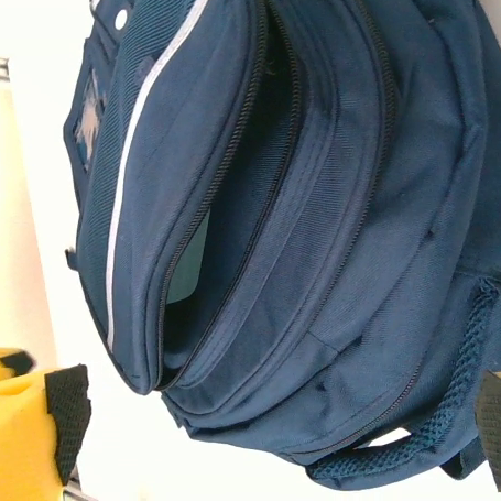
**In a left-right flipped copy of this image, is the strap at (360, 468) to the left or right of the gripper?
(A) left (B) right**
(A) left

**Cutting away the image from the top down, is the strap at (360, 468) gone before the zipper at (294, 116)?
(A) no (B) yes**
(A) no

